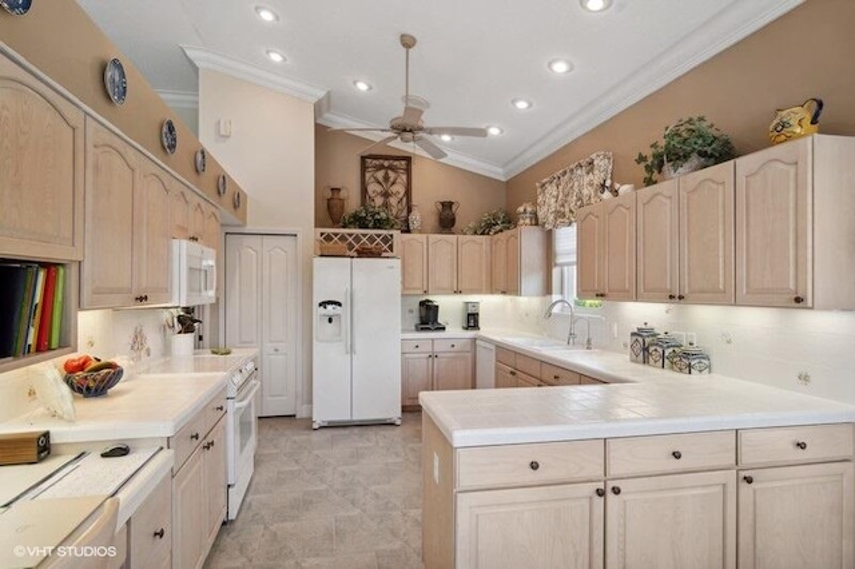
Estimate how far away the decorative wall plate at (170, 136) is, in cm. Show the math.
Edge pixels: (168, 118), (169, 155)
Physical span ≈ 21.6 cm
Span in the image = sqrt((169 - 168)^2 + (155 - 118)^2) = 37 px
Focal length ≈ 430 px
Depth = focal length * physical span / span in the image = 430 * 21.6 / 37 = 251.0 cm
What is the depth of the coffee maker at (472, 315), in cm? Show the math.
Edge pixels: (471, 301), (471, 330)
Physical span ≈ 37.8 cm
Span in the image = 330 - 301 = 29 px
Depth = focal length * physical span / span in the image = 430 * 37.8 / 29 = 560.5 cm
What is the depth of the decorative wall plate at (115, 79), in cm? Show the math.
Edge pixels: (110, 58), (121, 105)
Physical span ≈ 21.4 cm
Span in the image = sqrt((121 - 110)^2 + (105 - 58)^2) = 48 px
Depth = focal length * physical span / span in the image = 430 * 21.4 / 48 = 191.7 cm
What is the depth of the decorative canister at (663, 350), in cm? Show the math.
Edge pixels: (647, 346), (682, 346)
Physical span ≈ 23.2 cm
Span in the image = 682 - 647 = 35 px
Depth = focal length * physical span / span in the image = 430 * 23.2 / 35 = 285.0 cm
